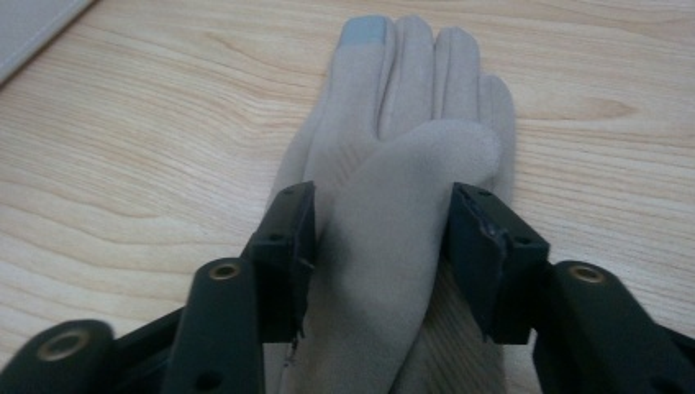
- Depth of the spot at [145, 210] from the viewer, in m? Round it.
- The spot at [145, 210] appears at a camera distance of 0.13 m.
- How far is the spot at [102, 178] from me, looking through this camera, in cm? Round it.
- The camera sees the spot at [102, 178] at a depth of 13 cm.
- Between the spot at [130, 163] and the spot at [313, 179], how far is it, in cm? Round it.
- The spot at [130, 163] lies at a distance from the spot at [313, 179] of about 8 cm.
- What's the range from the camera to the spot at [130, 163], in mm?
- The z-distance from the camera to the spot at [130, 163] is 137 mm.
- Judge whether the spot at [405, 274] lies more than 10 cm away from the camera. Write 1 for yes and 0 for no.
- 0
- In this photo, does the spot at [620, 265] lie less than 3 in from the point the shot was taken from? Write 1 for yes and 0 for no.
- 0
